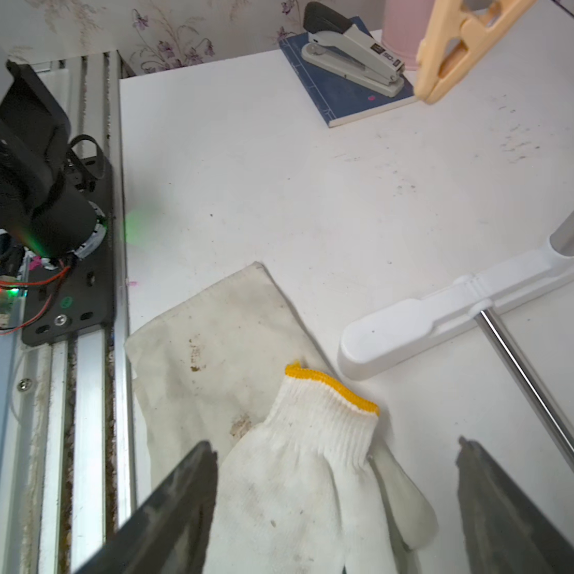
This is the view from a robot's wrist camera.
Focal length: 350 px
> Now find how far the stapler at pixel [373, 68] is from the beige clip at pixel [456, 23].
0.331 m.
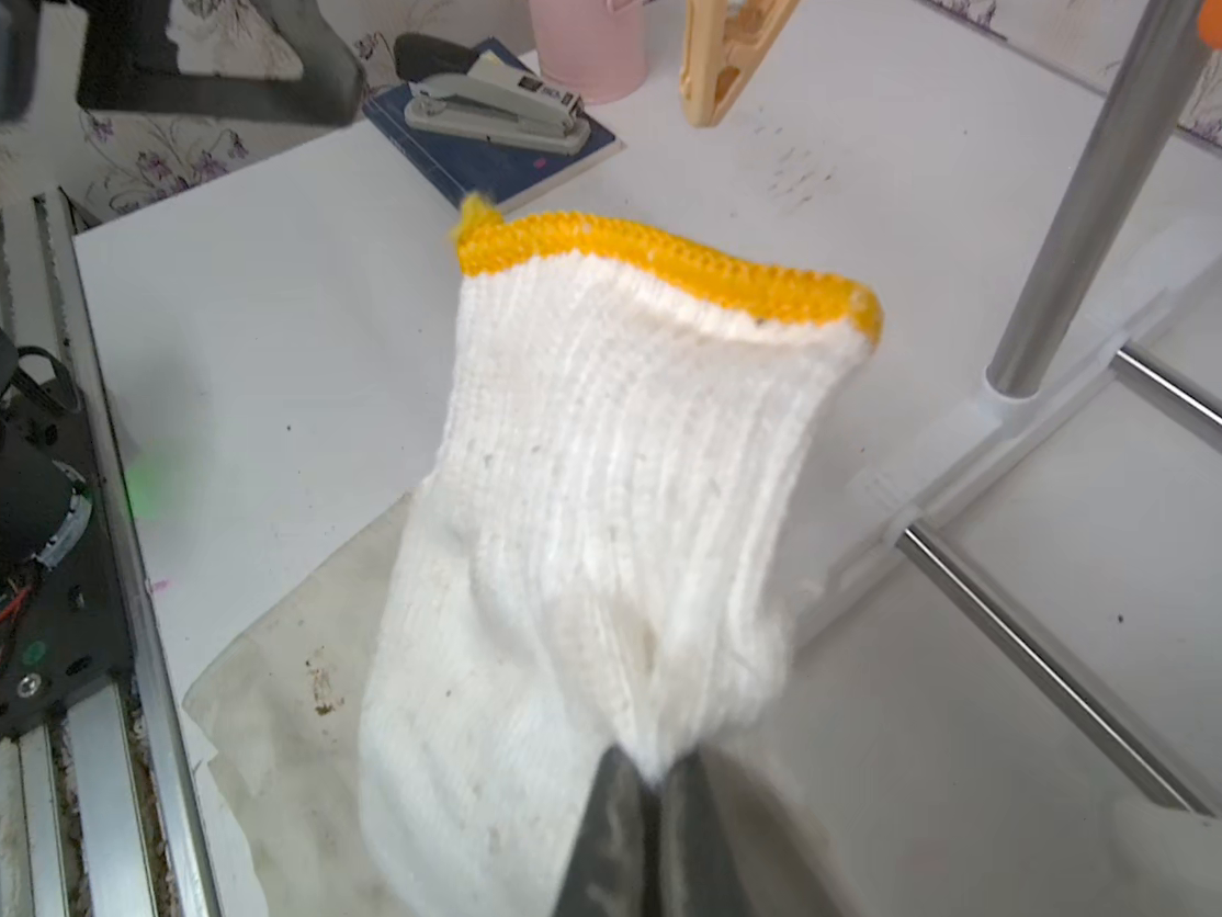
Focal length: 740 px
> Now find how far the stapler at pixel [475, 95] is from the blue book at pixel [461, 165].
0.048 m.
